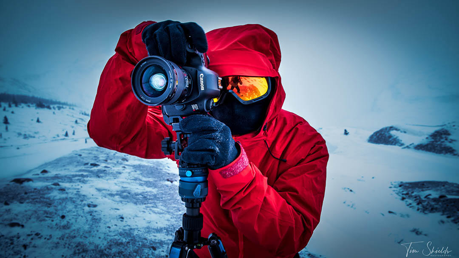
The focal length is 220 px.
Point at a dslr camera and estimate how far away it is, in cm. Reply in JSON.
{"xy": [177, 85], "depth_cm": 45.3}
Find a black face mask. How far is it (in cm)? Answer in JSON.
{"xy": [242, 113], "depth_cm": 75.1}
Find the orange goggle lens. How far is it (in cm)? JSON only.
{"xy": [246, 86], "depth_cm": 72.7}
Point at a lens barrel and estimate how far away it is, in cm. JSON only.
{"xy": [159, 81], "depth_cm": 46.9}
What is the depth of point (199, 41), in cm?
54.1
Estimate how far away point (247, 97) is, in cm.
73.3
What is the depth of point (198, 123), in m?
0.496
